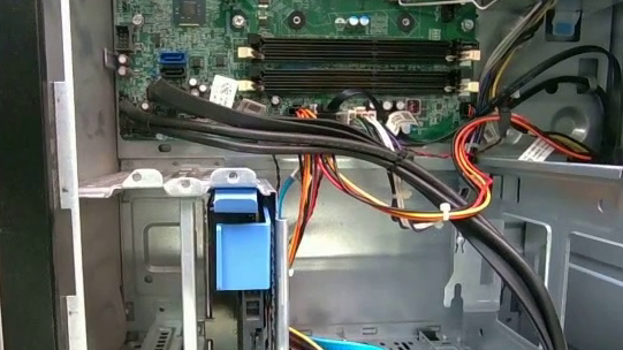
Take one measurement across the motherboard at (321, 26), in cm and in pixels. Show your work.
Actual size ≈ 24.0 cm
Edges: (115, 26), (475, 26)
Apparent size = 475 - 115 = 360 px
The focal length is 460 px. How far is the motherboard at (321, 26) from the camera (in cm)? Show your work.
Depth = focal length · actual size / apparent size = 460 · 24.0 / 360 = 30.7 cm
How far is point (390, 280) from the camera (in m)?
0.35
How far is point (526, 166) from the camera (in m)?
0.25
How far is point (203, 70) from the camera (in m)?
0.30
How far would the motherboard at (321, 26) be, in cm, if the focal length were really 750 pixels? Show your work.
Depth = focal length · actual size / apparent size = 750 · 24.0 / 360 = 50.0 cm
